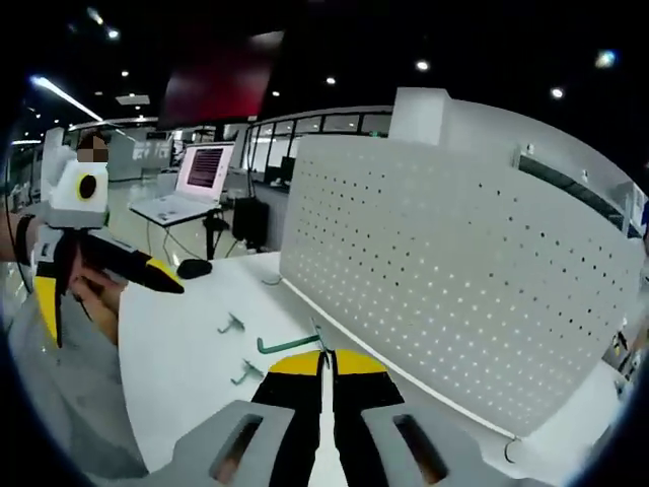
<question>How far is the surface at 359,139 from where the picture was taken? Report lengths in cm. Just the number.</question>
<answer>34.1</answer>
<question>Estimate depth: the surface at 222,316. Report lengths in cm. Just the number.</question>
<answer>37.6</answer>
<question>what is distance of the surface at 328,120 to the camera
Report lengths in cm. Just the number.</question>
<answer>406.6</answer>
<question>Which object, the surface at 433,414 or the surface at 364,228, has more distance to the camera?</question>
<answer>surface at 364,228</answer>
